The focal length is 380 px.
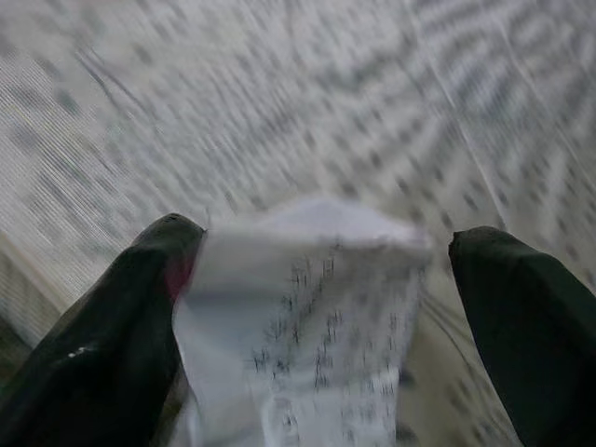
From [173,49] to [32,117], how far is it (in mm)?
66

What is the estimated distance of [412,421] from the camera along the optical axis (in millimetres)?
111

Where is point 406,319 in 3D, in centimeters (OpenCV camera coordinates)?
(3.1, 2.9, 11.0)

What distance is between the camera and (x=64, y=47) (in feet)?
0.476

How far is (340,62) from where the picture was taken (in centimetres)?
20.5

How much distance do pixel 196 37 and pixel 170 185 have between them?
0.279 feet

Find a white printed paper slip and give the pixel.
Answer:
[308, 316]

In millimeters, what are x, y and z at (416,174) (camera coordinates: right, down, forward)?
(56, -21, 177)

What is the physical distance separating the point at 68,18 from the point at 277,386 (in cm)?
16.3

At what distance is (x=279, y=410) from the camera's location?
0.268 feet

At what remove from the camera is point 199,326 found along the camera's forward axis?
80 mm

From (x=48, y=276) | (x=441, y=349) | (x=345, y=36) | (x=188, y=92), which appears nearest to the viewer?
(x=48, y=276)

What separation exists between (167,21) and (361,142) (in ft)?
0.343

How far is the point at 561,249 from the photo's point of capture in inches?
7.35

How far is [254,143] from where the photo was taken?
0.152 metres

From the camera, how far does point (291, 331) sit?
8.9cm

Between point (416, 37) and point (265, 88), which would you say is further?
point (416, 37)

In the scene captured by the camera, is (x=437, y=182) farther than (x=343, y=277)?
Yes
